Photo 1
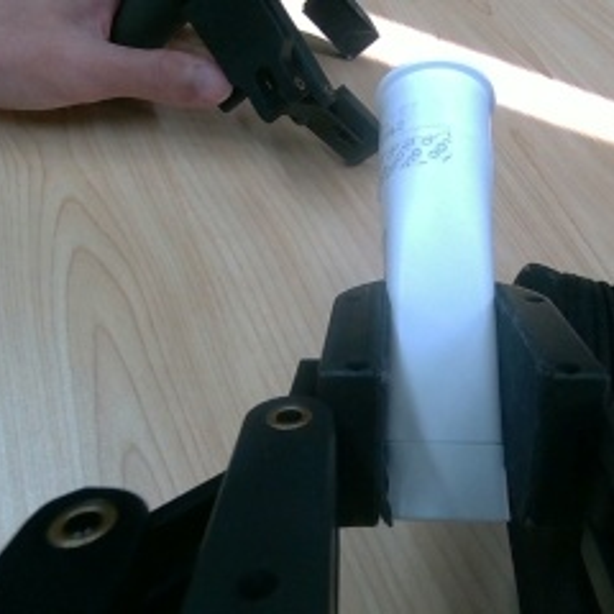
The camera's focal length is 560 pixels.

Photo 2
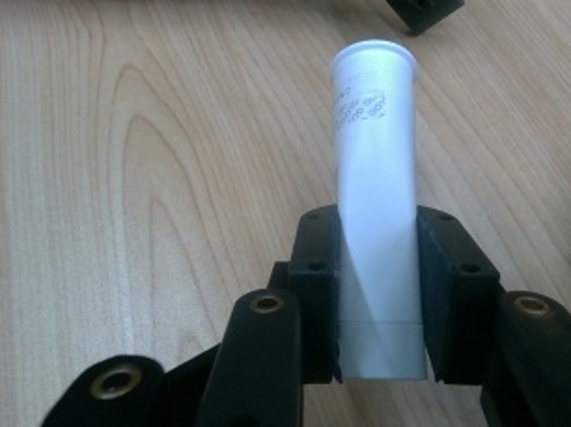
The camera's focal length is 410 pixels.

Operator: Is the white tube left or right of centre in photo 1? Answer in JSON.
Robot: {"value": "right"}
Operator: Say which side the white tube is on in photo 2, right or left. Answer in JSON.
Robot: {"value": "right"}
